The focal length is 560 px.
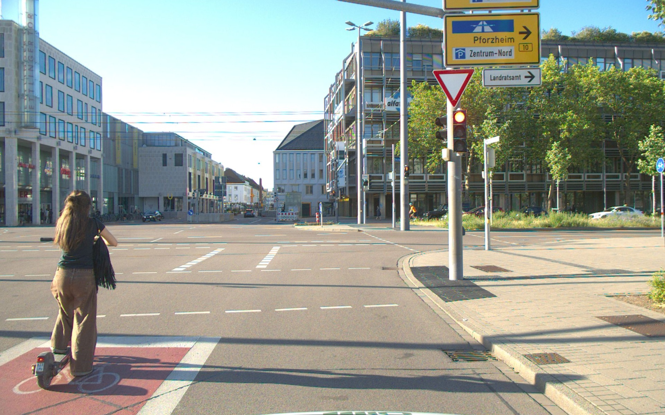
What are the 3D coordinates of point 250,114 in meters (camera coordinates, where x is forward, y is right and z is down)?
(33.88, -5.31, -5.16)

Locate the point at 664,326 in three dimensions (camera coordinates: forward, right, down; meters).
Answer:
(6.49, 3.79, 1.36)

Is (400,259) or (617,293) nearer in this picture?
(617,293)

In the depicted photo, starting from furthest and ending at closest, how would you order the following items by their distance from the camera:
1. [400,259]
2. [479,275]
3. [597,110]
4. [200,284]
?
[597,110]
[400,259]
[479,275]
[200,284]

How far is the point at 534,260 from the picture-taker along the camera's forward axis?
14.4 metres

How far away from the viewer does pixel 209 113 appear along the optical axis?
110 feet

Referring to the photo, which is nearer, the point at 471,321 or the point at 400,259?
the point at 471,321

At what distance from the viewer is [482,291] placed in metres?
9.55

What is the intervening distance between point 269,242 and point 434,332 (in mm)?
15685

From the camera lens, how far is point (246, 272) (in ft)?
40.9

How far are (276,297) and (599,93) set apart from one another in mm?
55263

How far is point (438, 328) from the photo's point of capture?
708 centimetres

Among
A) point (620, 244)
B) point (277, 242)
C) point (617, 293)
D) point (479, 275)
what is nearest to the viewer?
point (617, 293)

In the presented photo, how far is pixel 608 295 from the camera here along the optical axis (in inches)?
347

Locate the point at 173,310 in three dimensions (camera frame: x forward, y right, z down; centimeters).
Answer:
(806, -238, 146)

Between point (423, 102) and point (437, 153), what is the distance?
11.6 metres

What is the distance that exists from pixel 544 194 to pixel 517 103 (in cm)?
1351

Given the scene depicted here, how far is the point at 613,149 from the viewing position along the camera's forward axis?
6987 cm

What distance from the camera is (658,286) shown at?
8.22 m

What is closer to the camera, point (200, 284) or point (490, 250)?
point (200, 284)

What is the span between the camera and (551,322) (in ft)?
23.1

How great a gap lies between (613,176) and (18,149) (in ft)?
231

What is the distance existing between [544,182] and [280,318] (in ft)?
217
